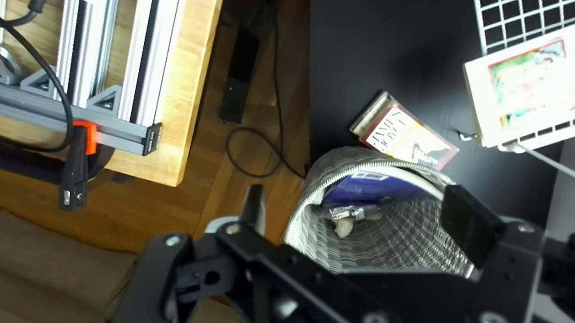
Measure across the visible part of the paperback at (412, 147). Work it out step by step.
Real size ≈ 19.3 cm
Edge pixels: (365, 110), (440, 169)
Size in the image = √((440 − 365)² + (169 − 110)²) = 95 px
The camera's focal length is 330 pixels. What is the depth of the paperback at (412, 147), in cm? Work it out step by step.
Depth = focal length × real size ÷ size in the image = 330 × 19.3 ÷ 95 = 67.0 cm
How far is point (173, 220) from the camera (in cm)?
131.3
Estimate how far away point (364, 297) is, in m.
0.076
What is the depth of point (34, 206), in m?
1.310
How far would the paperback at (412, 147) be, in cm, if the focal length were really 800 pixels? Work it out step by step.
Depth = focal length × real size ÷ size in the image = 800 × 19.3 ÷ 95 = 162.5 cm
